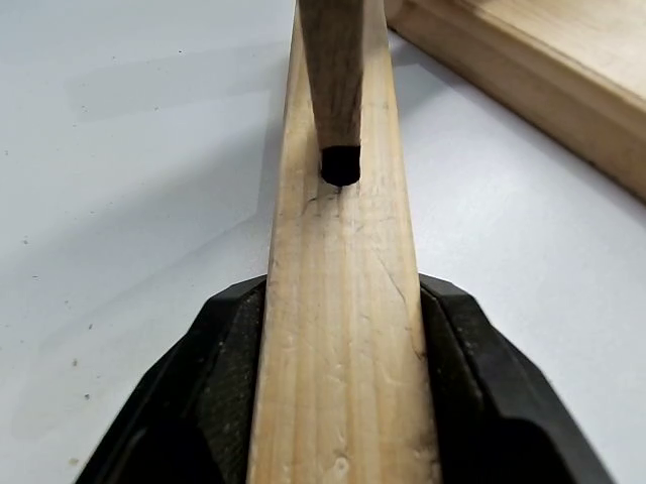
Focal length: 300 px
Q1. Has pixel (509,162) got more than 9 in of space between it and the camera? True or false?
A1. false

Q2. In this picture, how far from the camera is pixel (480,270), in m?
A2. Depth: 0.106 m.

